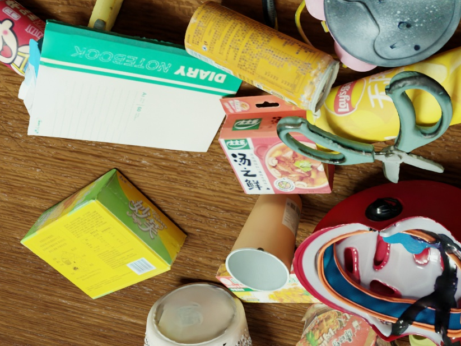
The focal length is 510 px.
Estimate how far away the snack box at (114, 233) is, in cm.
79.2
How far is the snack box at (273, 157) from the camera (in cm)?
59.8
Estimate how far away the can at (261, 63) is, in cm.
50.2
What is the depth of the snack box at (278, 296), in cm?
76.9
